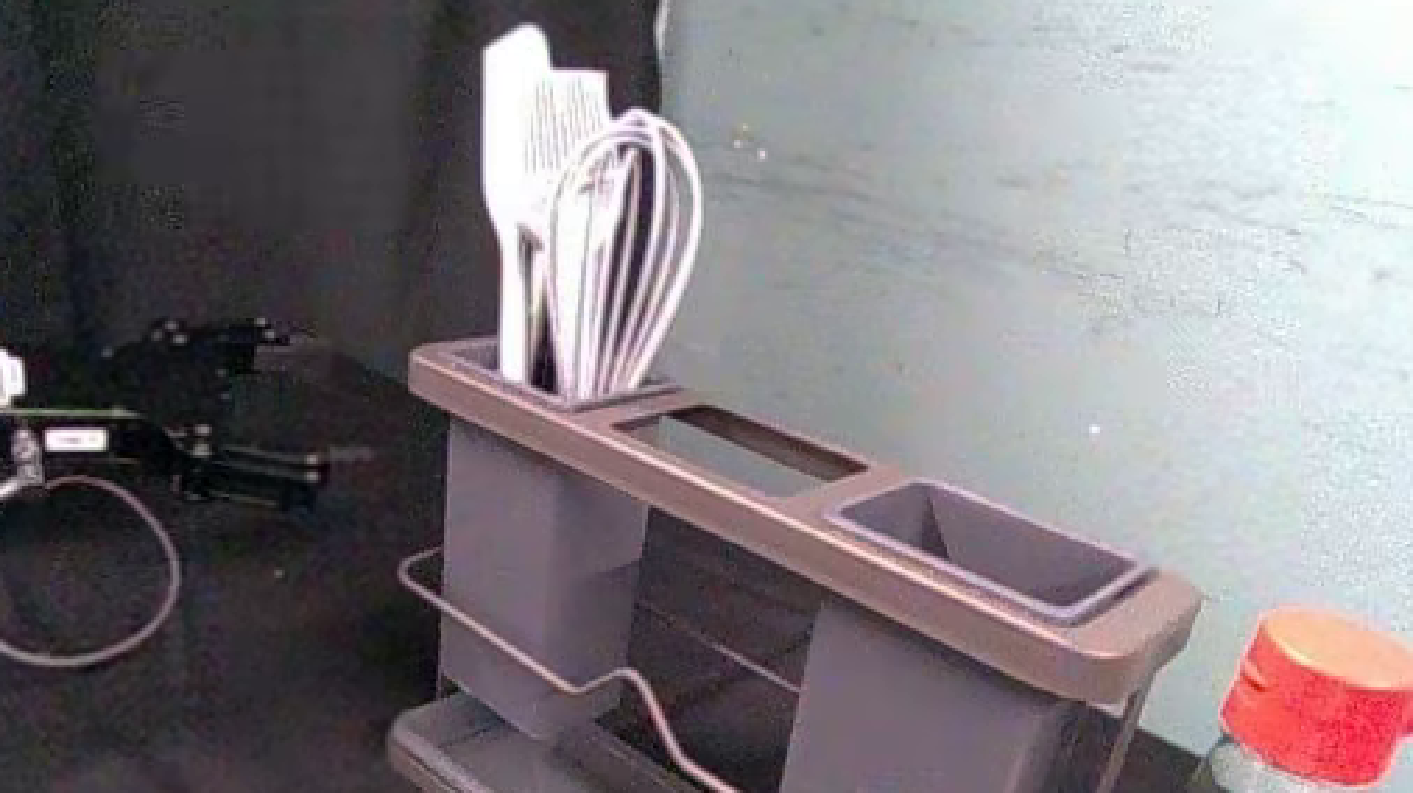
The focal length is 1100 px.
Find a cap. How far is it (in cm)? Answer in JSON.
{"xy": [1327, 693], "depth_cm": 20.3}
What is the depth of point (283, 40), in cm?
83.0
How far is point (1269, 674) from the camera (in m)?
0.211
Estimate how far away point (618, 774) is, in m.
0.419
